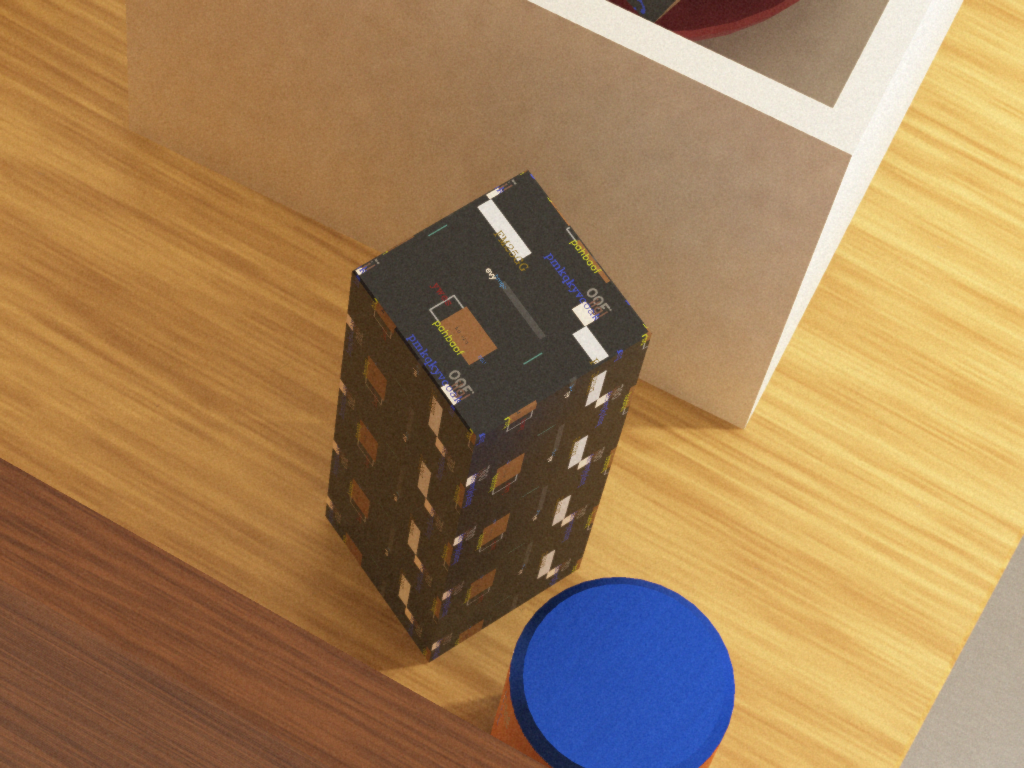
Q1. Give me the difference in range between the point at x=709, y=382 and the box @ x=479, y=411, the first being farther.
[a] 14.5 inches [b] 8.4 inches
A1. b

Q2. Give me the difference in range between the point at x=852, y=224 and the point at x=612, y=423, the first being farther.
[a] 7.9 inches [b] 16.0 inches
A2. a

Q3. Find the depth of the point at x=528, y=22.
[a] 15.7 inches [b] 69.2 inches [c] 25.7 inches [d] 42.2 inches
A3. d

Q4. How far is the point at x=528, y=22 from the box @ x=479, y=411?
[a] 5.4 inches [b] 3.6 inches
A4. a

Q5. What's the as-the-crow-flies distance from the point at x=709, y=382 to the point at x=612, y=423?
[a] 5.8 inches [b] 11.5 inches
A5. a

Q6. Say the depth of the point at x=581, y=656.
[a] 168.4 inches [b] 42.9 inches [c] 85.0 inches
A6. b

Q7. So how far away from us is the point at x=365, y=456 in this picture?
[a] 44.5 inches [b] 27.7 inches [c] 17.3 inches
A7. a

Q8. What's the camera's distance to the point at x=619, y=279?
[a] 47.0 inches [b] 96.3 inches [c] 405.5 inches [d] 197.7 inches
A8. a

